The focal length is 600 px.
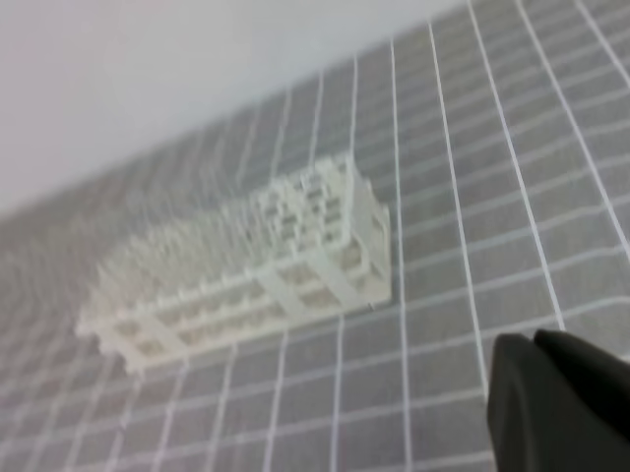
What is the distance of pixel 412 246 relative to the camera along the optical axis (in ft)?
1.482

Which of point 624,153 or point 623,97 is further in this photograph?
point 623,97

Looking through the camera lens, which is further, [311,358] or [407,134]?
[407,134]

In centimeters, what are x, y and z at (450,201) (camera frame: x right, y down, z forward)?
(11.3, -4.0, 46.6)

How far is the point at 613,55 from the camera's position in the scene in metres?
0.489

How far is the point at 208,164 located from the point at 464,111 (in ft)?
1.076

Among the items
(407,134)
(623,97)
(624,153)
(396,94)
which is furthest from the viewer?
(396,94)

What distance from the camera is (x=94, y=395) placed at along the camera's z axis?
52.4 centimetres

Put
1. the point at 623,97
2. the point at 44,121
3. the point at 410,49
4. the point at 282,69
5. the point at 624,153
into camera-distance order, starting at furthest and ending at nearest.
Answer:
1. the point at 44,121
2. the point at 282,69
3. the point at 410,49
4. the point at 623,97
5. the point at 624,153

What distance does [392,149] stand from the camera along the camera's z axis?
1.824 feet

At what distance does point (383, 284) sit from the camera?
1.398 ft

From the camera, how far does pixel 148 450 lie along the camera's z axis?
0.444 m

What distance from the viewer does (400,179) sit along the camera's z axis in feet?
1.698

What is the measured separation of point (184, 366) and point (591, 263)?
311 millimetres

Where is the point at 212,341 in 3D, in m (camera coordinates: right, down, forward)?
(-0.075, 0.072, 0.484)

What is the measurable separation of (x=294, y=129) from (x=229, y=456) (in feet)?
1.311

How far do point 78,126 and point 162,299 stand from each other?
1.701ft

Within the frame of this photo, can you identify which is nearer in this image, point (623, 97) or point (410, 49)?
point (623, 97)

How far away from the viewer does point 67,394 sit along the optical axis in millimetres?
546

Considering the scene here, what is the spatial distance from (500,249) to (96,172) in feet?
2.257

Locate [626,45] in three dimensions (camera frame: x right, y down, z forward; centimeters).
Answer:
(26.3, -16.9, 49.0)

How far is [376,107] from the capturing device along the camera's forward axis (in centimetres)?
62.6

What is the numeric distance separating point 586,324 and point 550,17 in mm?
367
